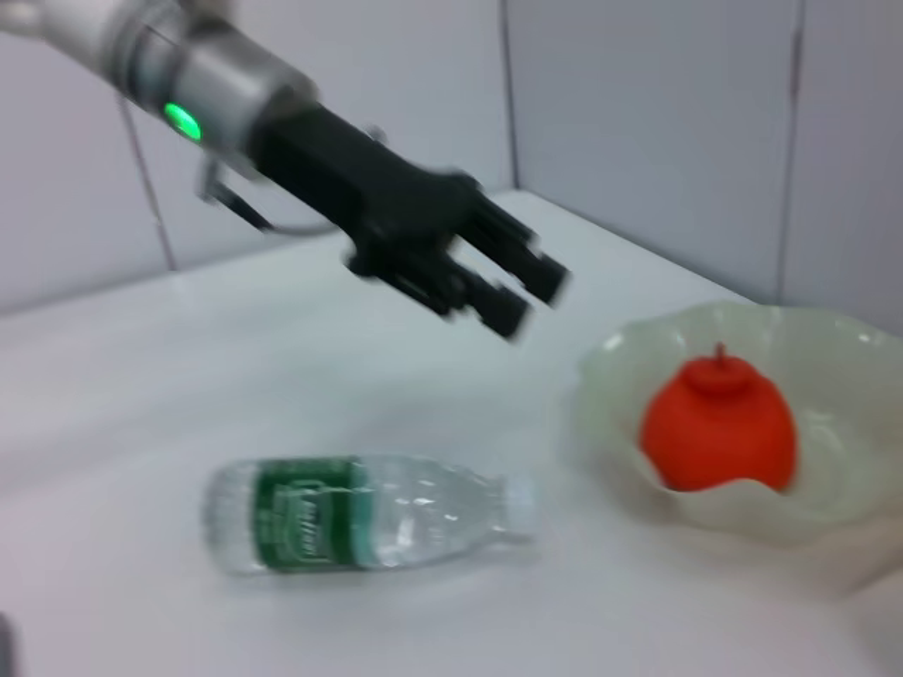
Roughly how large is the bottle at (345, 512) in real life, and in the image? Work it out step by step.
Real size ≈ 16.3 cm
Edges: (203, 519), (512, 506)
Size in pixels = √((512 - 203)² + (519 - 506)²) = 309 px
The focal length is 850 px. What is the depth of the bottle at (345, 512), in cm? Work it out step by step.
Depth = focal length · real size / size in pixels = 850 · 16.3 / 309 = 44.8 cm
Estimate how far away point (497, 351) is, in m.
0.671
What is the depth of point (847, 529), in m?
0.464
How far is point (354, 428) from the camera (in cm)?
59.7
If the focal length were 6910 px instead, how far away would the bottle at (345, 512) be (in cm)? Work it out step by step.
Depth = focal length · real size / size in pixels = 6910 · 16.3 / 309 = 364.5 cm
